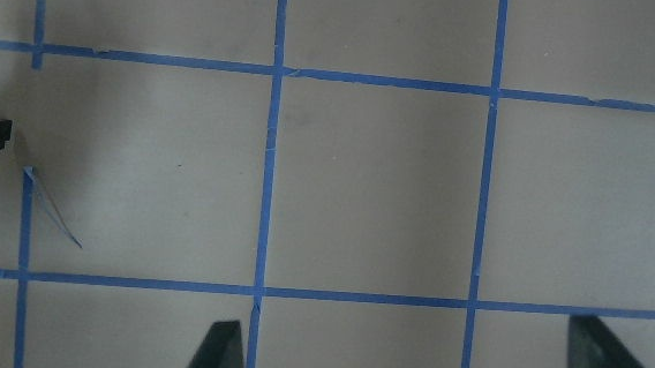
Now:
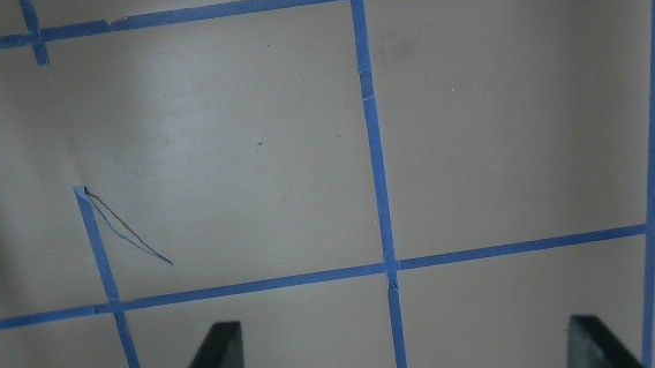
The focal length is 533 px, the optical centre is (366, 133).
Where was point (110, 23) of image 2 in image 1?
[95, 51]
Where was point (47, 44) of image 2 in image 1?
[44, 55]
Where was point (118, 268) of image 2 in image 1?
[36, 241]
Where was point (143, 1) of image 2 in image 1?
[124, 42]
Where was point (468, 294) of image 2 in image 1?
[316, 330]
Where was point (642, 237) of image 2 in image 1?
[464, 310]
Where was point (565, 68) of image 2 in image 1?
[419, 161]
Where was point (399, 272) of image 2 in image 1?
[264, 298]
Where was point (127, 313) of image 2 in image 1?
[30, 283]
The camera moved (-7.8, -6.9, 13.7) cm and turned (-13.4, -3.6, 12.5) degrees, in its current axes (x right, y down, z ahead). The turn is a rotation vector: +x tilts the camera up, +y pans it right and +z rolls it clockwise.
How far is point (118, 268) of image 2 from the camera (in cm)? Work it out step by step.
Same point in image 1: (36, 241)
Lens distortion: small
With the camera's turn undone = (36, 241) rotated by (13.4, 3.6, -12.5) degrees = (106, 175)
Disparity in y = 175 - 268 = -93 px
Pixels from centre = 175 - 133 = 42 px
Depth = (focal length · move down - pixels from centre · move ahead) / disparity = (533 · (-6.9) - 42 · 13.7) / (-93) = (-3677.7 - 575.4) / (-93) = -4253.1 / (-93) = 45.7 cm
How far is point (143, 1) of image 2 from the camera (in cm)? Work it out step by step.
Same point in image 1: (124, 42)
Lens distortion: small
With the camera's turn undone = (124, 42) rotated by (13.4, 3.6, -12.5) degrees = (123, -34)
Disparity in y = -34 - 1 = -35 px
Pixels from centre = -34 - 133 = -167 px
Depth = (focal length · move down - pixels from centre · move ahead) / disparity = (533 · (-6.9) - (-167) · 13.7) / (-35) = (-3677.7 - (-2287.9)) / (-35) = -1389.8 / (-35) = 39.7 cm
